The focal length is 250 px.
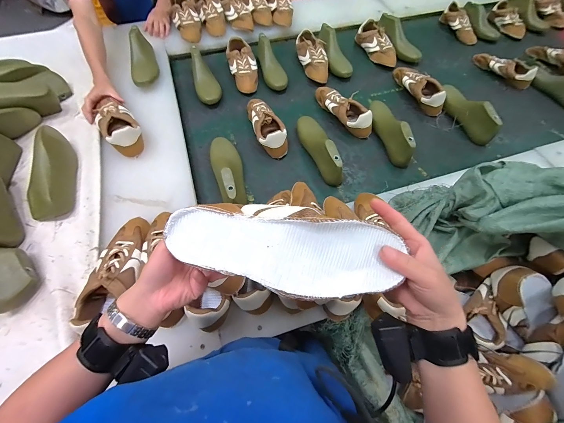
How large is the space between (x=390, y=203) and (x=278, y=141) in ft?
1.192

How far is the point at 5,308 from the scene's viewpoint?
1.637 feet

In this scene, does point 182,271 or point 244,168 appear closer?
point 182,271

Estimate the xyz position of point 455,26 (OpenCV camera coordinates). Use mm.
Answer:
(790, -839, 1119)

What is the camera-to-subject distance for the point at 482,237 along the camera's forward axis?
60.2 centimetres

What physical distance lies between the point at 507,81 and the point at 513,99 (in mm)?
84

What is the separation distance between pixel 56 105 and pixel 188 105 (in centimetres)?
39.5

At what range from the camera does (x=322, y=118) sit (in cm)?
87.3

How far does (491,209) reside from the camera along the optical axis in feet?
1.619

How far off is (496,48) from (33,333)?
1876 millimetres

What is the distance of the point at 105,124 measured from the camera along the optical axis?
702mm

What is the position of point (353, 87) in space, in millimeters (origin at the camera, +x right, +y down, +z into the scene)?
(278, -485, 960)

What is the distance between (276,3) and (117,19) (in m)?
0.673

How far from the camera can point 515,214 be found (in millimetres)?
469

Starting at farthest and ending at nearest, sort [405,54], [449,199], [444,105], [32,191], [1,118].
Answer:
[405,54], [444,105], [1,118], [32,191], [449,199]

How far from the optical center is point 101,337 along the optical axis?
0.876 feet

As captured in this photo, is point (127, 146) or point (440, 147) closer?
point (127, 146)

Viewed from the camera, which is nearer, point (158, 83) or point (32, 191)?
point (32, 191)

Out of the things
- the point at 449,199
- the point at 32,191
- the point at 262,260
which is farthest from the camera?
the point at 32,191

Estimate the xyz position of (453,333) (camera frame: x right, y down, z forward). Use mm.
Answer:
(179, 127, 257)

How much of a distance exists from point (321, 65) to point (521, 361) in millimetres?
1034

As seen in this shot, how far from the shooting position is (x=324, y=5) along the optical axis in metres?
1.140

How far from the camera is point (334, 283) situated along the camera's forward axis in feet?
0.799
